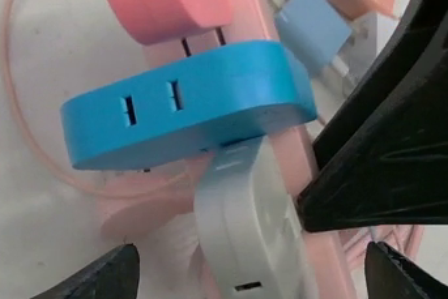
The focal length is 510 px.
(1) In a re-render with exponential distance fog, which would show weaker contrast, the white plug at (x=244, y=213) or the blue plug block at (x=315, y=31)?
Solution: the blue plug block
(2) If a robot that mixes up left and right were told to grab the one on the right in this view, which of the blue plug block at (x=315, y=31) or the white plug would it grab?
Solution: the white plug
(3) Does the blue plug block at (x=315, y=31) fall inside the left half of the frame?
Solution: no
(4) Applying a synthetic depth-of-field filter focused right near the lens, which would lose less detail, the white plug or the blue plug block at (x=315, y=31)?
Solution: the white plug
